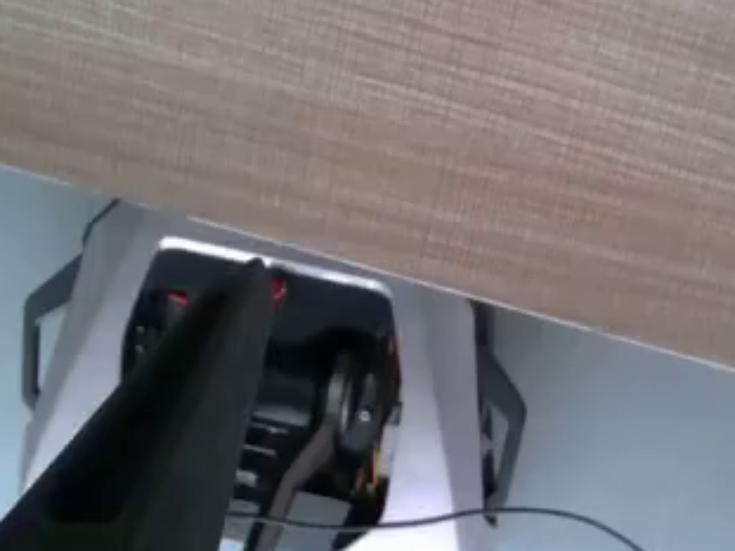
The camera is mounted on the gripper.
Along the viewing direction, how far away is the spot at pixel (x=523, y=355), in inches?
40.2

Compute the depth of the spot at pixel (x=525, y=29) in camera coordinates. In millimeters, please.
272

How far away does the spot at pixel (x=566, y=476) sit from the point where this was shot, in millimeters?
1053

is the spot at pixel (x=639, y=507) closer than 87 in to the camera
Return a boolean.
True

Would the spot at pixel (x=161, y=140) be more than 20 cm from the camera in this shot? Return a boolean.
True

